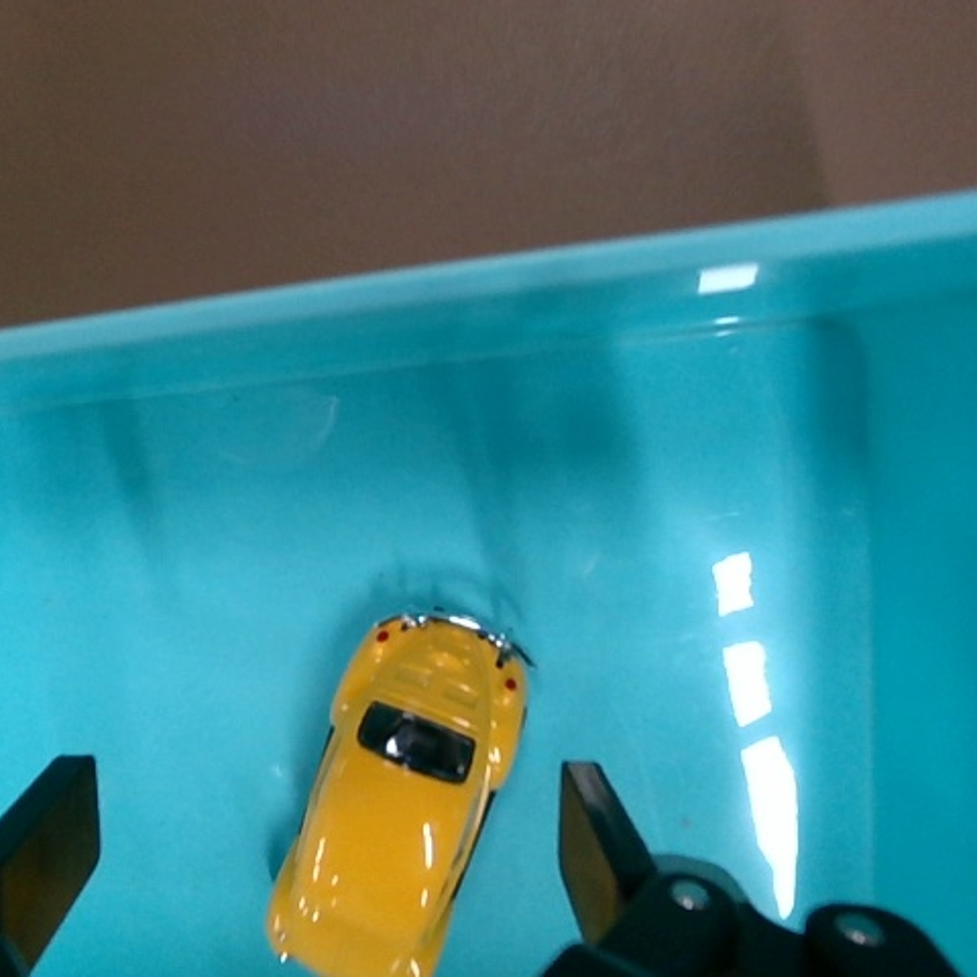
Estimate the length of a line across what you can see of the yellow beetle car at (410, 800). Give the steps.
Physical size ≈ 4.0 cm
Edge pixels: (320, 771), (481, 824)
Size in pixels = √((481 − 320)² + (824 − 771)²) = 169 px
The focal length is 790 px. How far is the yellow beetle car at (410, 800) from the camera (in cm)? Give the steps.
Depth = focal length × physical size / size in pixels = 790 × 4.0 / 169 = 18.7 cm
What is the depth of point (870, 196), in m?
0.166
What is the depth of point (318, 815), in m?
0.191
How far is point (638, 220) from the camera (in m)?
0.176
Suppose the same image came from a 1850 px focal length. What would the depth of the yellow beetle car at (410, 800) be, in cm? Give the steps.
Depth = focal length × physical size / size in pixels = 1850 × 4.0 / 169 = 43.8 cm
